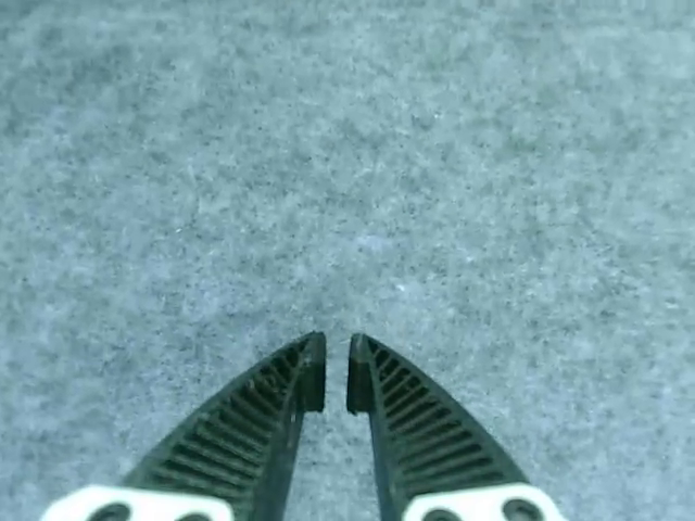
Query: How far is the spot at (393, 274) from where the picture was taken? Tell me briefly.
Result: In this image, the depth of the spot at (393, 274) is roughly 5.3 in.
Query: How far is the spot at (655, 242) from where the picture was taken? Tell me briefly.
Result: In this image, the depth of the spot at (655, 242) is roughly 5.3 in.
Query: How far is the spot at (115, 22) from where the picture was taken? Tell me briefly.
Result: In this image, the depth of the spot at (115, 22) is roughly 5.8 in.
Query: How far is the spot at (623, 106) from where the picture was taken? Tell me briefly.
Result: In this image, the depth of the spot at (623, 106) is roughly 5.5 in.
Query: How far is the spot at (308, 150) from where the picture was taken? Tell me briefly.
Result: In this image, the depth of the spot at (308, 150) is roughly 5.5 in.
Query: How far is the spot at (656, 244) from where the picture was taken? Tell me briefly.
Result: In this image, the depth of the spot at (656, 244) is roughly 5.3 in.
